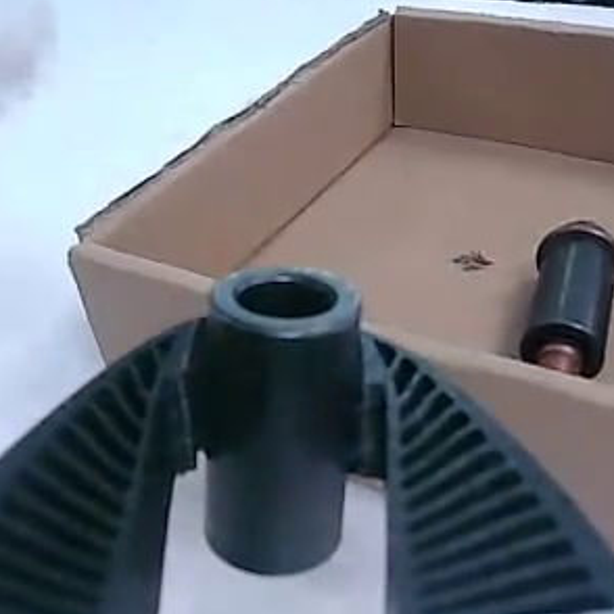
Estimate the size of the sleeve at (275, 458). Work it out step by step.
Real size: about 4.0 cm
Edges: (275, 270), (275, 575)
Size in the image = 575 - 270 = 305 px
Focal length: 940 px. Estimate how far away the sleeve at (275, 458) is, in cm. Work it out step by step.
Distance from the camera = focal length * real size / size in the image = 940 * 4.0 / 305 = 12.3 cm
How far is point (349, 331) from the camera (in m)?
0.112
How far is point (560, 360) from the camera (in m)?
0.200
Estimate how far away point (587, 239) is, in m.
0.222
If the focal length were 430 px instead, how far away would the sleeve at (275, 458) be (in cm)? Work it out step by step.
Distance from the camera = focal length * real size / size in the image = 430 * 4.0 / 305 = 5.6 cm
